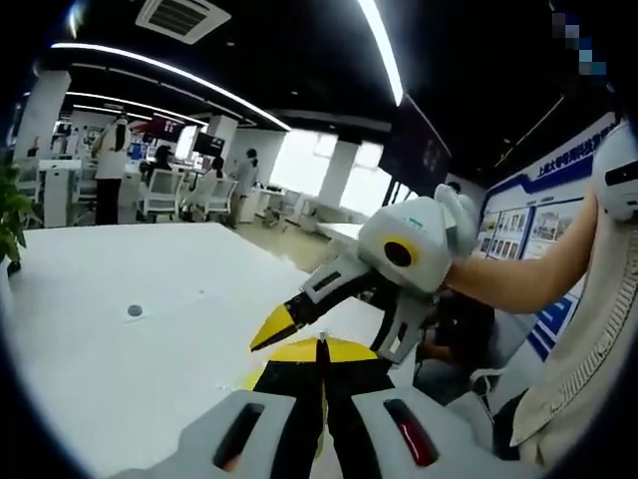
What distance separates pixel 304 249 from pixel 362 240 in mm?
3816

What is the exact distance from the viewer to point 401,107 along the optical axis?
673mm

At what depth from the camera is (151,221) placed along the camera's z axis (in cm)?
217.4

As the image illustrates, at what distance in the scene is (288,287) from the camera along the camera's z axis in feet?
2.455

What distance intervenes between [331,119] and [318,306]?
16.225 ft

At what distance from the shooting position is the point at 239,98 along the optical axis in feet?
11.685

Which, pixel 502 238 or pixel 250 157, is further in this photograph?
pixel 250 157

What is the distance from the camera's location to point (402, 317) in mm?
155

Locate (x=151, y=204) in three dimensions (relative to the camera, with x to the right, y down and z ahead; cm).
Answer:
(-203.9, -43.0, 186.9)

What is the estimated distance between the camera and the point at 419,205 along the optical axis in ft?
0.455

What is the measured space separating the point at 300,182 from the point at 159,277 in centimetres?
526.4

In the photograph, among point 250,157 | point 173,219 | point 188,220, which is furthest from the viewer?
point 250,157

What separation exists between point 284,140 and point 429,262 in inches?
247.37

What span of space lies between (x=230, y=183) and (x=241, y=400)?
329.8 cm

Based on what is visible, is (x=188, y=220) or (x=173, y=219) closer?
(x=173, y=219)

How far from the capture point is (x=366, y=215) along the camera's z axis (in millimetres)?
4960

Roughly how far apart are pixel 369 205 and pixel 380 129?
6.014ft

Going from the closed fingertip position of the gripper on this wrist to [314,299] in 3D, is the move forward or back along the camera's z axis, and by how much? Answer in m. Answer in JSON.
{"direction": "forward", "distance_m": 0.046}

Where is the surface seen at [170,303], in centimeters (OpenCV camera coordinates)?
(-38.6, 16.1, 41.8)

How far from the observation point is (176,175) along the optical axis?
203.1 cm

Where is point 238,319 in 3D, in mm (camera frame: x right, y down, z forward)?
(-215, 204, 485)

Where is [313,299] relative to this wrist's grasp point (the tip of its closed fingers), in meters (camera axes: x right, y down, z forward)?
(-0.005, -0.001, 0.047)

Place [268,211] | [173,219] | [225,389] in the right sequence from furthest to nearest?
[268,211]
[173,219]
[225,389]

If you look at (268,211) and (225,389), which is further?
(268,211)

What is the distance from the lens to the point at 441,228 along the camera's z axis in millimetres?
126

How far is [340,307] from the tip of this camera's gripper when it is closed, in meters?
0.638

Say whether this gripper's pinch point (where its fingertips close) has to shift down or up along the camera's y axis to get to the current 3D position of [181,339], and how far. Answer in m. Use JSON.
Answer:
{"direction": "down", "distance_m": 0.160}
